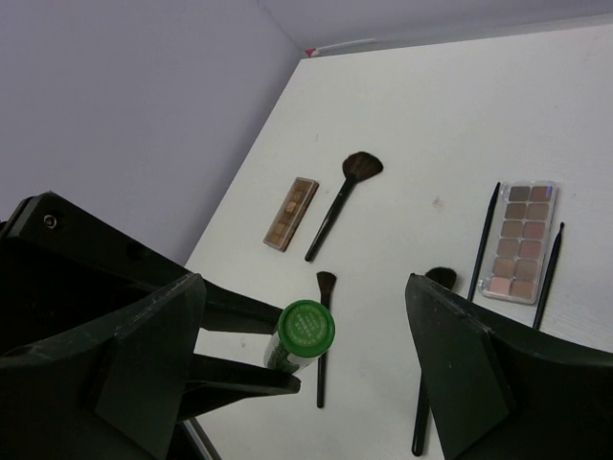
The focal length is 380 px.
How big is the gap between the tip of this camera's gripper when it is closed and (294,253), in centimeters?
45.1

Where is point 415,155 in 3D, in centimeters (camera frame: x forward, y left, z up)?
(52.6, -15.6, 10.1)

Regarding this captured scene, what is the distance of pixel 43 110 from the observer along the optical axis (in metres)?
0.61

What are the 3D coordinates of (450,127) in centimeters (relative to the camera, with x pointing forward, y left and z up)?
(50.6, -19.9, 13.5)

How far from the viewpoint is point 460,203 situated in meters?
0.45

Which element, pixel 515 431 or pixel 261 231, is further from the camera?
pixel 261 231

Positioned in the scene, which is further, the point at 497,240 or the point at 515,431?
the point at 497,240

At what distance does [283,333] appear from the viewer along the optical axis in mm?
124

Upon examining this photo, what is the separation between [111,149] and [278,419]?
548mm

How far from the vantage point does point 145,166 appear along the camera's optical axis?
738 millimetres

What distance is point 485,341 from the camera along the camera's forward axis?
8.2cm

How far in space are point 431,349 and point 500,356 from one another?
0.145 ft

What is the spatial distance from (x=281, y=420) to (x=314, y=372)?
0.249ft

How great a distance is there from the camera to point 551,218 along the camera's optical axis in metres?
0.38

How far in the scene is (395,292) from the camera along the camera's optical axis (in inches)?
17.95

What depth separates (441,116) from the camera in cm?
52.5

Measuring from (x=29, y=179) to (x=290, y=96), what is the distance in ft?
1.69

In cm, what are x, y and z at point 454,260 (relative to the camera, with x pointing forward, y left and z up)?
(42.6, -17.1, -3.6)

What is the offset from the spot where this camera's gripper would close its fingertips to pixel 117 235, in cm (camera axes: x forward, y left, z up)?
(0.9, 7.8, 1.8)

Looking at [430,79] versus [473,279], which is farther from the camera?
[430,79]

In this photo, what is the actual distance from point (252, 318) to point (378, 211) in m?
0.39

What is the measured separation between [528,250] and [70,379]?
0.41 metres

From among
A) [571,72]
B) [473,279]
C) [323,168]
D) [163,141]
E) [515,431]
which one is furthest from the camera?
[163,141]

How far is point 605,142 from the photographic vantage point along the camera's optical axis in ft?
1.23

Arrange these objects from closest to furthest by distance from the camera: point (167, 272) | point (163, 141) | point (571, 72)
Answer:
point (167, 272)
point (571, 72)
point (163, 141)

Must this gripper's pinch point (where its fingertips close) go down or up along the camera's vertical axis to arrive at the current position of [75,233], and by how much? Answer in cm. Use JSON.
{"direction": "up", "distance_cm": 1.9}

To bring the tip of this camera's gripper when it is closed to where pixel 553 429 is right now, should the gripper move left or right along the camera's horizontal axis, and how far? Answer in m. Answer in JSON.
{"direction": "right", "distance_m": 0.041}
